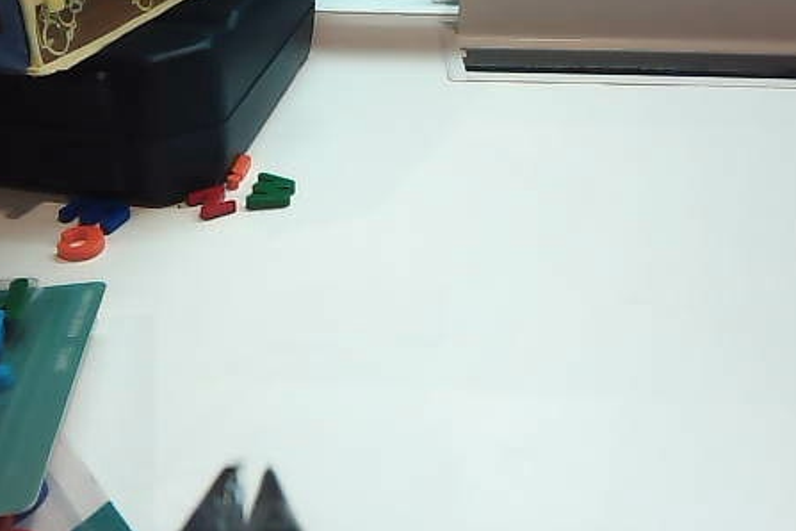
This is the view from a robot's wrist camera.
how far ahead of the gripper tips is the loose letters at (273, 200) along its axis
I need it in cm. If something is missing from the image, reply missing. 31.5 cm
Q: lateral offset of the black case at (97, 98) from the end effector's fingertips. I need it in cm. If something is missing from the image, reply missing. Left 10.9 cm
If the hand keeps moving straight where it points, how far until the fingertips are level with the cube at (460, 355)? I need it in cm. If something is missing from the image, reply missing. missing
